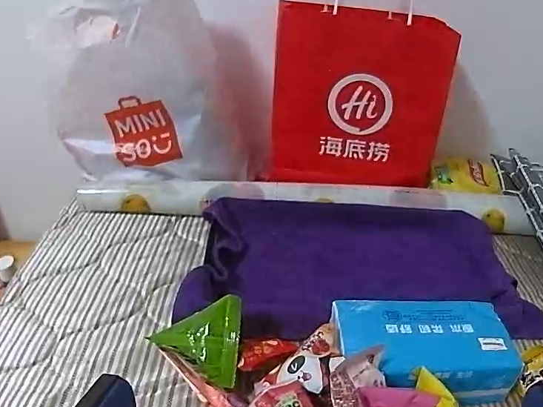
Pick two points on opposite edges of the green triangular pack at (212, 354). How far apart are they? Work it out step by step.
Real size ≈ 7.0 cm
Opposite edges: (191, 314), (230, 389)
Size in the image = √((230 − 191)² + (389 − 314)²) = 85 px
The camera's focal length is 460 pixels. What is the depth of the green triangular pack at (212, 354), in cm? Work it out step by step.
Depth = focal length × real size / size in the image = 460 × 7.0 / 85 = 37.9 cm
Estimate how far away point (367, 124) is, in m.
0.59
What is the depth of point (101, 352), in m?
0.40
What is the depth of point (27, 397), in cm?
33.6
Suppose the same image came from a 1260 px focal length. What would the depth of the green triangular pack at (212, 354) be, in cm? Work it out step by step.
Depth = focal length × real size / size in the image = 1260 × 7.0 / 85 = 103.8 cm
